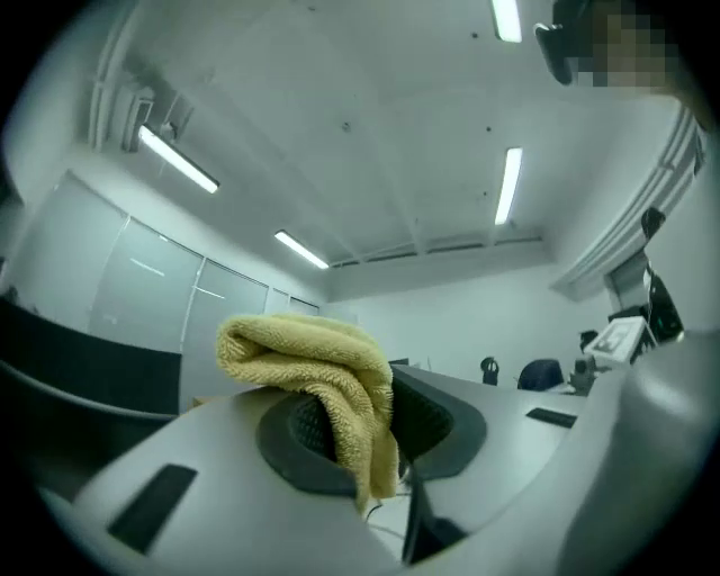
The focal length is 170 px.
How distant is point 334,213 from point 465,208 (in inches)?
92.08

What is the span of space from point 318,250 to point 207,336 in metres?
2.972

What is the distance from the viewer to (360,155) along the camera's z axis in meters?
1.945

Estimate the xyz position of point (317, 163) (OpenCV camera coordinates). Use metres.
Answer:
(-0.601, -1.729, 2.058)

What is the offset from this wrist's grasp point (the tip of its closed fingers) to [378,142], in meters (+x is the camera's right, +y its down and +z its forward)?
(0.216, -1.837, 1.620)

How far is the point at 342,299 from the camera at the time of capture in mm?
4196

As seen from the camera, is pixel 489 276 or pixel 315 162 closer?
pixel 315 162

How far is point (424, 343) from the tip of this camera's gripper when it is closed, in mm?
3324

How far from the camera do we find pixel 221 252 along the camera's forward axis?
2.136m

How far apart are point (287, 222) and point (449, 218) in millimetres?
3134

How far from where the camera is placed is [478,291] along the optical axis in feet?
9.642

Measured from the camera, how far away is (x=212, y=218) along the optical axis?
2.003 m

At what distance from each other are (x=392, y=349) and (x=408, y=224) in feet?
7.821

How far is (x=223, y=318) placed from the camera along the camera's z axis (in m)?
2.039

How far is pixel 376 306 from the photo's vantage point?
12.316 feet

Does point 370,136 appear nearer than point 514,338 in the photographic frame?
Yes

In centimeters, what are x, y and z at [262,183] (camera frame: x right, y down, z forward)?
(-159.0, -166.6, 230.0)

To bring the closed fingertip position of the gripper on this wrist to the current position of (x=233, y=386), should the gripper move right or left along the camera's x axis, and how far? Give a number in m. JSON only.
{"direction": "left", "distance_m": 1.854}

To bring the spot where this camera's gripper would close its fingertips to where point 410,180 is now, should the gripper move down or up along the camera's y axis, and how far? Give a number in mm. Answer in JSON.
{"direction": "up", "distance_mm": 1617}

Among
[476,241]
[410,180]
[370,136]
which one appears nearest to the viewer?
[370,136]

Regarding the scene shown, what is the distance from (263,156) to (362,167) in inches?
53.74

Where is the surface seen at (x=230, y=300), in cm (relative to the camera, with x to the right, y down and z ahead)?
(-195.3, 22.3, 218.1)

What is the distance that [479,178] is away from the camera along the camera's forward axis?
1977mm

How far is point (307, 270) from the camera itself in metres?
3.863

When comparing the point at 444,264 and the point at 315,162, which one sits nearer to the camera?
the point at 315,162

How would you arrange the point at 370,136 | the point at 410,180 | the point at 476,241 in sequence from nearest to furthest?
the point at 370,136
the point at 410,180
the point at 476,241

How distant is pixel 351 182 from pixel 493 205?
8.094ft
